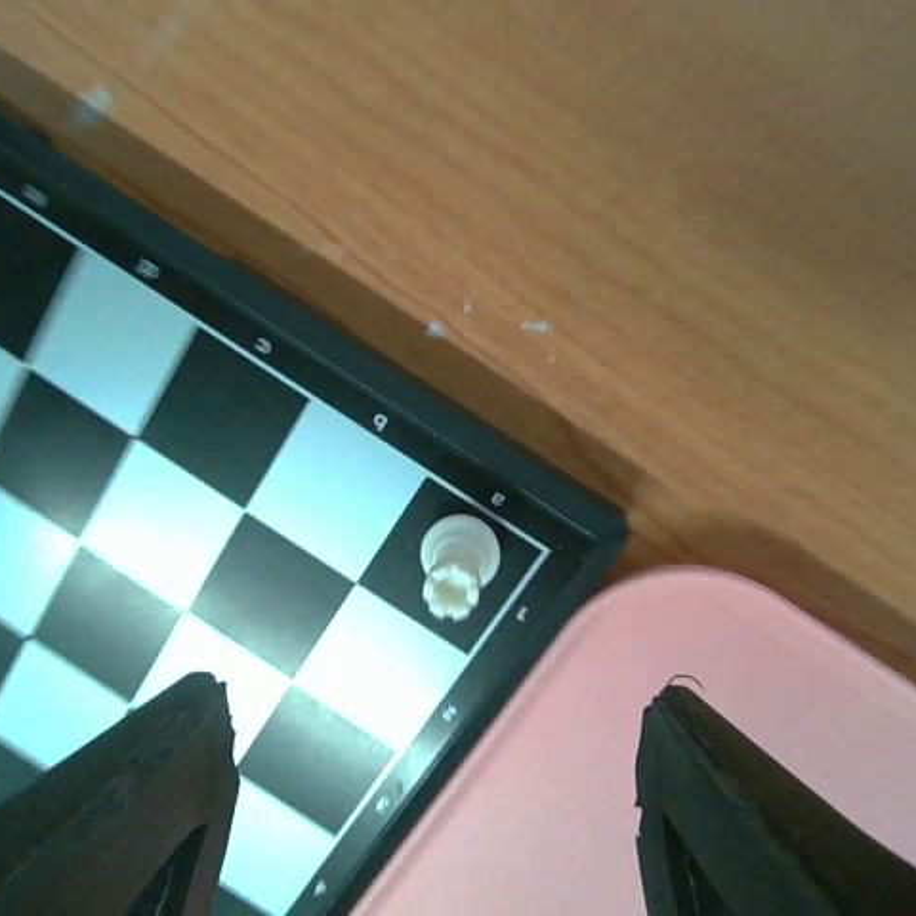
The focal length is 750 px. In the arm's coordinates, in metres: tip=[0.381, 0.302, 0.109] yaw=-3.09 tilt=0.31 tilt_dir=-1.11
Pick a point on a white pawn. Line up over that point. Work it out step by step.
White pawn: at (460, 548)
Going straight down, the gripper lands at: (477, 586)
Offset right in the picture ≈ -0.005 m
Offset up in the picture ≈ 0.003 m
Picture right, in the arm's axes = (cos(yaw), sin(yaw)) = (cos(-3.09), sin(-3.09)) = (-0.999, -0.052)
Picture up, in the arm's axes = (-sin(yaw), cos(yaw)) = (0.052, -0.999)
Move = offset right · picture right + offset up · picture up = -0.005 · (-0.999, -0.052) + 0.003 · (0.052, -0.999) = (0.005, -0.003) m
Goal = tip + move = (0.381, 0.302) + (0.005, -0.003) = (0.386, 0.299) m
Length of the move = √(0.005² + (-0.003)²) = 0.006 m
Lined up before moving (within 0.02 m)? 0.006 < 0.02, so yes
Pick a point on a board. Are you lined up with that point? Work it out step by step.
Board: at (117, 476)
Going straight down, the gripper lands at: (477, 586)
Offset right in the picture ≈ -0.089 m
Offset up in the picture ≈ 0.015 m
Picture right, in the arm's axes = (cos(yaw), sin(yaw)) = (cos(-3.09), sin(-3.09)) = (-0.999, -0.052)
Picture up, in the arm's axes = (-sin(yaw), cos(yaw)) = (0.052, -0.999)
Move = offset right · picture right + offset up · picture up = -0.089 · (-0.999, -0.052) + 0.015 · (0.052, -0.999) = (0.090, -0.010) m
Goal = tip + move = (0.381, 0.302) + (0.090, -0.010) = (0.471, 0.292) m
Length of the move = √(0.090² + (-0.010)²) = 0.091 m
Lined up (within 0.02 m)? 0.091 ≥ 0.02, so no
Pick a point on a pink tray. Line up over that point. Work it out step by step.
Pink tray: at (533, 825)
Going straight down, the gripper lands at: (477, 586)
Offset right in the picture ≈ 0.013 m
Offset up in the picture ≈ -0.080 m
Picture right, in the arm's axes = (cos(yaw), sin(yaw)) = (cos(-3.09), sin(-3.09)) = (-0.999, -0.052)
Picture up, in the arm's axes = (-sin(yaw), cos(yaw)) = (0.052, -0.999)
Move = offset right · picture right + offset up · picture up = 0.013 · (-0.999, -0.052) + (-0.080) · (0.052, -0.999) = (-0.017, 0.079) m
Goal = tip + move = (0.381, 0.302) + (-0.017, 0.079) = (0.364, 0.381) m
Length of the move = √((-0.017)² + 0.079²) = 0.081 m
Lined up before moving (within 0.02 m)? 0.081 ≥ 0.02, so no
